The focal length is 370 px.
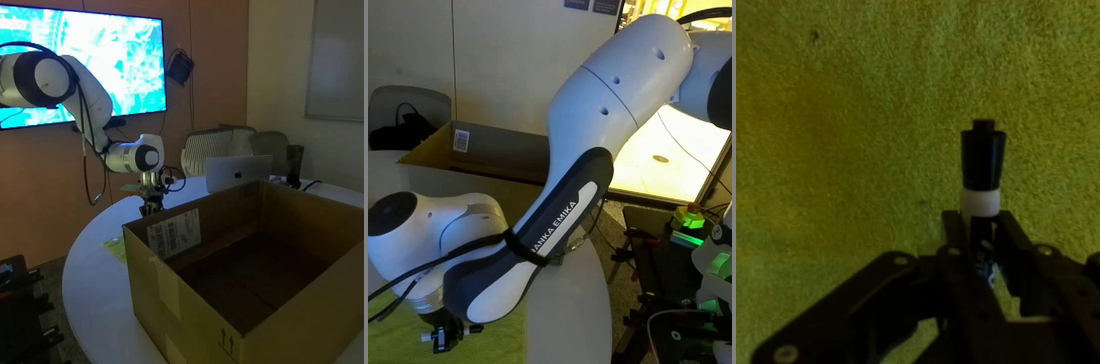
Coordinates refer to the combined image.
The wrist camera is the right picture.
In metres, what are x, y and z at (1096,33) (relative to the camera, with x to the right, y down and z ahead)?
(0.090, -0.075, 0.189)

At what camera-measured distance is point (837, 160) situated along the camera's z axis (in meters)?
0.211

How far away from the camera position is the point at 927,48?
0.649 ft

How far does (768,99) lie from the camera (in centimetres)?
21.0

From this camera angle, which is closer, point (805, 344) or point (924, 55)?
point (805, 344)

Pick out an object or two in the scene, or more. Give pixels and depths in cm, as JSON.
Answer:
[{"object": "marker", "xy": [982, 167], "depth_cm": 14.8}, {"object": "yellow-green cloth", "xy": [787, 151], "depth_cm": 21.3}]

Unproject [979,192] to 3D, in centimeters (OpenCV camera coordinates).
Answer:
(2.5, 0.4, 15.2)

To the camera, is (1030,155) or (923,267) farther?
(1030,155)

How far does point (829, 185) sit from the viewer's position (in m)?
0.213

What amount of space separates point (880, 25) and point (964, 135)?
0.091 m

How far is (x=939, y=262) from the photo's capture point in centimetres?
12.1

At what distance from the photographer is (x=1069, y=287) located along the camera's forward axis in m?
0.100

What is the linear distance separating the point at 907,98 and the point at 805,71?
0.059 m

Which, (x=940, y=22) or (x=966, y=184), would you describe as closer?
(x=966, y=184)

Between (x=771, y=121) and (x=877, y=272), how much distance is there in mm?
137

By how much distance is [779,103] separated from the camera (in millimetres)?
210

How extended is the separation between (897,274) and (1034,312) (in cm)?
4.8

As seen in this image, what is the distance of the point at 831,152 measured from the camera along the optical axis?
211 millimetres
